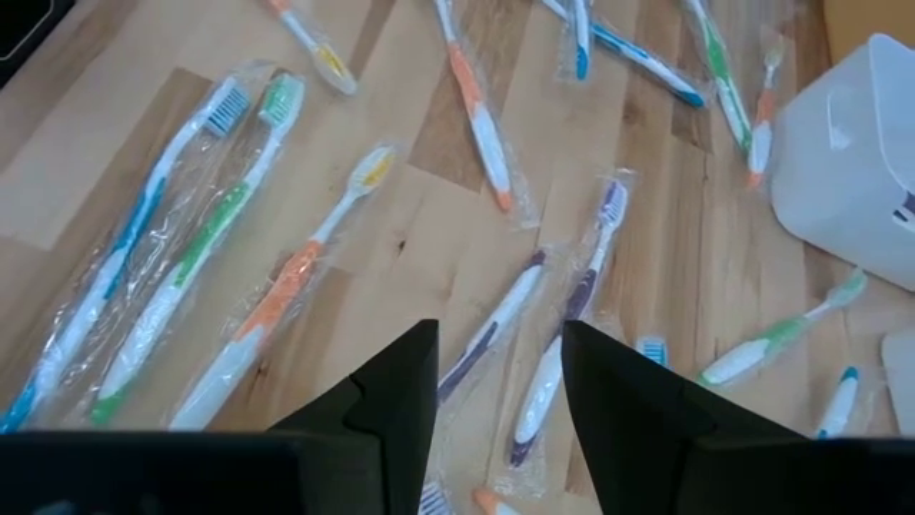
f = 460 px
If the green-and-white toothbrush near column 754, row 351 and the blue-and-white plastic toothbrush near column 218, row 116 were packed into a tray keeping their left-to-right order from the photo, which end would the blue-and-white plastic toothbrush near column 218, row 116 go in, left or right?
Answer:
Left.
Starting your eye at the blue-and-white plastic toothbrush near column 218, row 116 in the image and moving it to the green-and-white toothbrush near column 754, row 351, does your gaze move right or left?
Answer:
Right.
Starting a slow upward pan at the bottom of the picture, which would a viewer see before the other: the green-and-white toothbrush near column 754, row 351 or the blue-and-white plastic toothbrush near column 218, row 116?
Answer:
The green-and-white toothbrush.
